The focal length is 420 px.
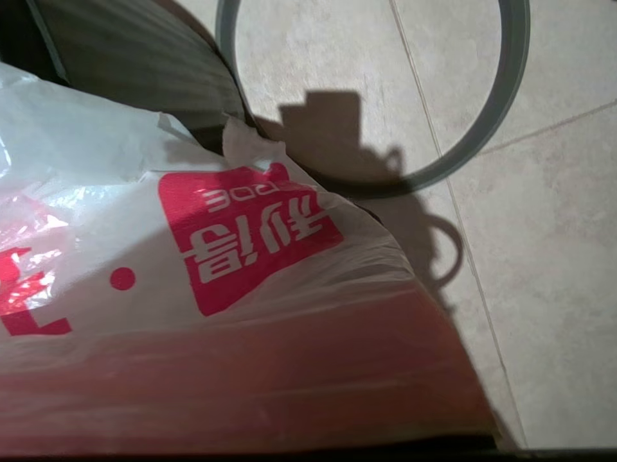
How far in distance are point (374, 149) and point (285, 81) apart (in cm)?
9.7

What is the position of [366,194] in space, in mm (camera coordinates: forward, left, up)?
(381, -53, 33)

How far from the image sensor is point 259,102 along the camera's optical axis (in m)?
0.360

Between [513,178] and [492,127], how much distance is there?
0.052 metres

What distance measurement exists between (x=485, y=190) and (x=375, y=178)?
0.104m

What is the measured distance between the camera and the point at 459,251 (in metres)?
0.395

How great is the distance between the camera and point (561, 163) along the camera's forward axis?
375 mm

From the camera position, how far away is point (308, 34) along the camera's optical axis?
0.347 m

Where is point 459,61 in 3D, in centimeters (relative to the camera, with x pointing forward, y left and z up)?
(35.3, -12.9, 14.5)

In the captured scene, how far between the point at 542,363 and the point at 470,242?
159 mm

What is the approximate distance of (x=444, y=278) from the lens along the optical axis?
401 millimetres

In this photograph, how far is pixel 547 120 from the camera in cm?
36.5

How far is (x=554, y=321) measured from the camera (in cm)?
41.4

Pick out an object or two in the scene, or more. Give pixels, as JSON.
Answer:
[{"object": "bag", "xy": [157, 288]}]

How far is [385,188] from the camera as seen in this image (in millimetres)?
380
